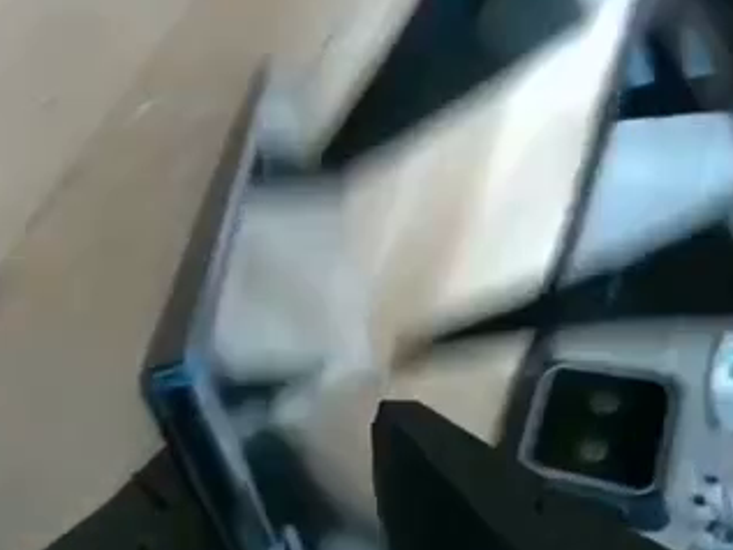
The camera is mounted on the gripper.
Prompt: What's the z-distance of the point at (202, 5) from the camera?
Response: 0.167 m

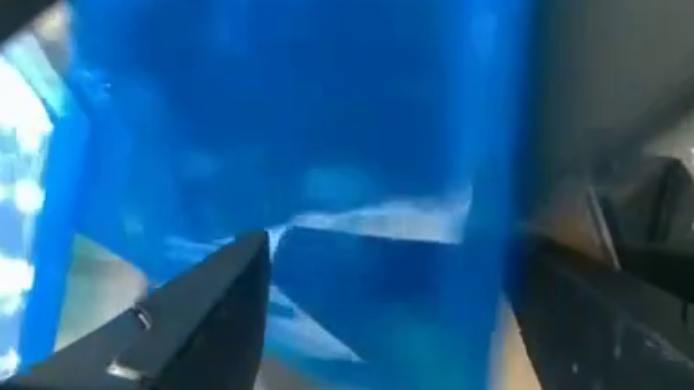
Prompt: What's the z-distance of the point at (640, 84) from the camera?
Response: 0.090 m

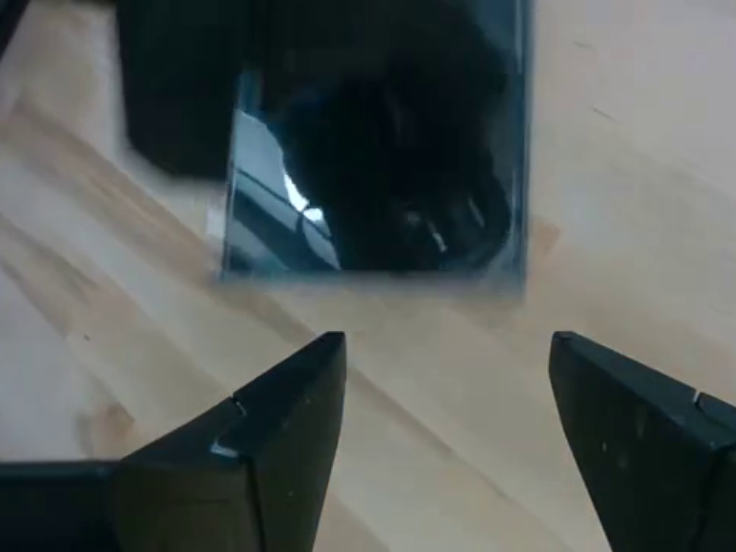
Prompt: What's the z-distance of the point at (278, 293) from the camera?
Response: 0.223 m

